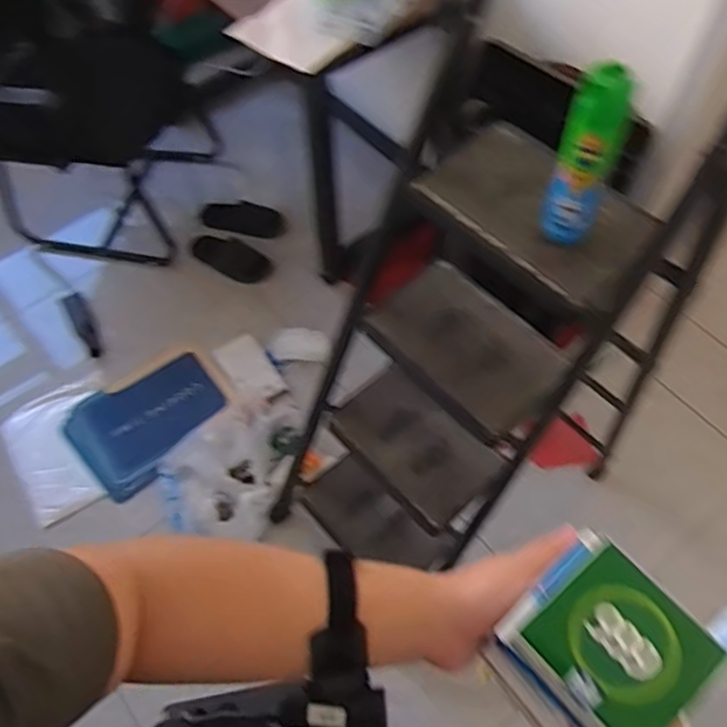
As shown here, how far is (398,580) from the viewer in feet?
1.481

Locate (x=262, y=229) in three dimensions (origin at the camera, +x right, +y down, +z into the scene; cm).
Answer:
(-30.0, -39.9, 198.6)

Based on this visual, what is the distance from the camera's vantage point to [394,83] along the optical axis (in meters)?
1.483

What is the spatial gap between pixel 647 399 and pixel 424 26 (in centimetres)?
96.0

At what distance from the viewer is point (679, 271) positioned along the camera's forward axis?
2.565ft

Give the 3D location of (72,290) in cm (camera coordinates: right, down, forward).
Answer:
(-81.6, -20.5, 187.4)

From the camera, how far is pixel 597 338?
82.7cm

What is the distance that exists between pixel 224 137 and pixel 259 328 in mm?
713

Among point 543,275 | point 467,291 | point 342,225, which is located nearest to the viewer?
point 543,275

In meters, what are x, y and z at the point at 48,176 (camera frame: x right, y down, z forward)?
(-0.829, -0.494, 1.758)

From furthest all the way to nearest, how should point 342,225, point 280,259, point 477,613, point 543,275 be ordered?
point 280,259
point 342,225
point 543,275
point 477,613

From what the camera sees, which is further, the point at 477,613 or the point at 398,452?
the point at 398,452

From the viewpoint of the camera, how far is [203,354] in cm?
181.5

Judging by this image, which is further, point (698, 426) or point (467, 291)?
point (698, 426)

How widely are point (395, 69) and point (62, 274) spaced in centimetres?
112.0

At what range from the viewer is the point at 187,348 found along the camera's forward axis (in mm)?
1809

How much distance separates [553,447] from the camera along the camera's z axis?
1613 millimetres

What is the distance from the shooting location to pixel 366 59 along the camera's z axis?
141.1 centimetres

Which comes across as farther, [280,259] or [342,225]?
[280,259]

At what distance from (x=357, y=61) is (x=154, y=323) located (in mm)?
881

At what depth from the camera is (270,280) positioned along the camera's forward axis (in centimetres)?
190.1

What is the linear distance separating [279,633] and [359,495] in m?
1.011

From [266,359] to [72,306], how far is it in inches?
23.04
